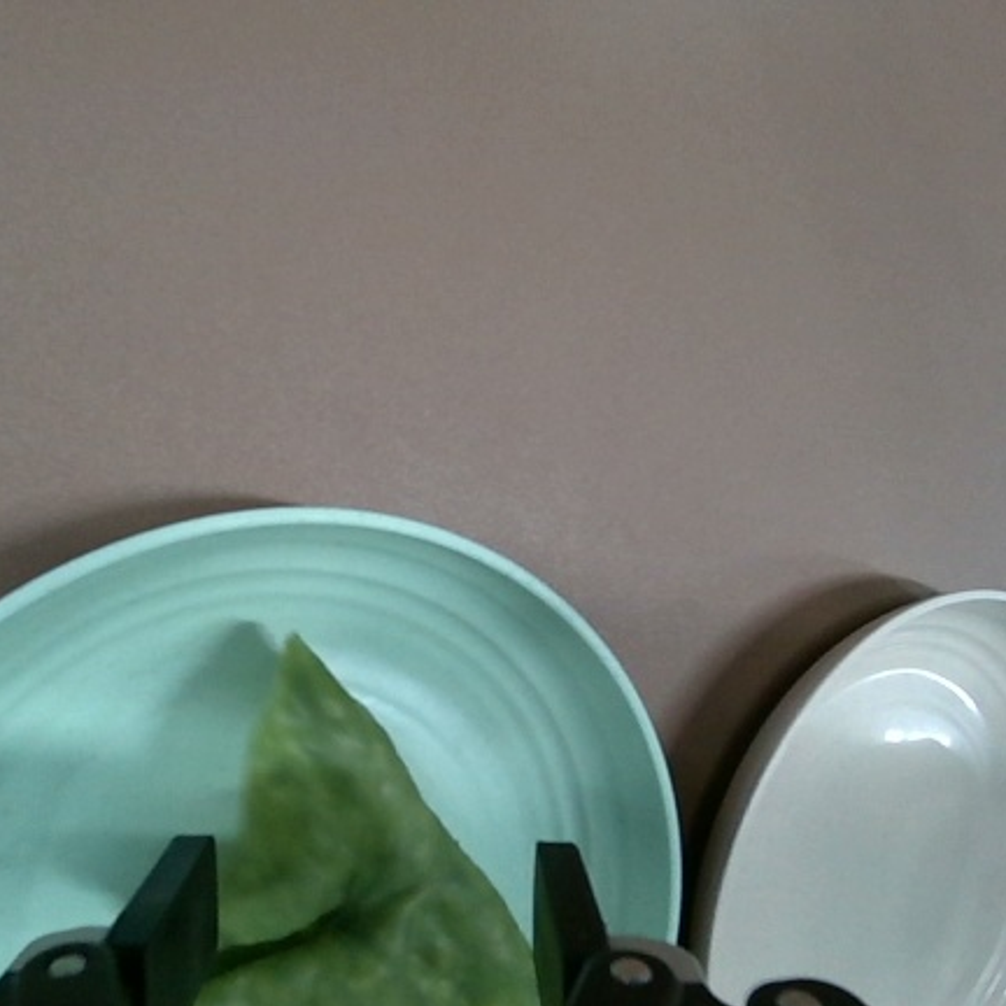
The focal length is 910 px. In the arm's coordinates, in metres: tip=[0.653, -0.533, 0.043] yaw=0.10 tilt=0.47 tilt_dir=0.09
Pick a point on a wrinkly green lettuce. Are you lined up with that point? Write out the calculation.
Wrinkly green lettuce: at (355, 909)
Going straight down, the gripper lands at: (356, 890)
Offset right in the image ≈ 0.001 m
Offset up in the image ≈ -0.004 m
Image right, in the arm's axes = (cos(yaw), sin(yaw)) = (cos(0.10), sin(0.10)) = (0.995, 0.100)
Image up, in the arm's axes = (-sin(yaw), cos(yaw)) = (-0.100, 0.995)
Move = offset right × image right + offset up × image up = 0.001 × (0.995, 0.100) + (-0.004) × (-0.100, 0.995) = (0.001, -0.004) m
Target = tip + move = (0.653, -0.533) + (0.001, -0.004) = (0.654, -0.537) m
Length of the move = √(0.001² + (-0.004)²) = 0.004 m
Lined up (within 0.02 m)? 0.004 < 0.02, so yes
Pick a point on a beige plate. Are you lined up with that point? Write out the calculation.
Beige plate: at (937, 816)
Going straight down, the gripper lands at: (356, 890)
Offset right in the image ≈ 0.204 m
Offset up in the image ≈ -0.030 m, ignoring height (the point only appears above the landing spot because of the viewpoint)
Image right, in the arm's axes = (cos(yaw), sin(yaw)) = (cos(0.10), sin(0.10)) = (0.995, 0.100)
Image up, in the arm's axes = (-sin(yaw), cos(yaw)) = (-0.100, 0.995)
Move = offset right × image right + offset up × image up = 0.204 × (0.995, 0.100) + (-0.030) × (-0.100, 0.995) = (0.206, -0.009) m
Target = tip + move = (0.653, -0.533) + (0.206, -0.009) = (0.859, -0.542) m
Length of the move = √(0.206² + (-0.009)²) = 0.206 m
Lined up (within 0.02 m)? 0.206 ≥ 0.02, so no
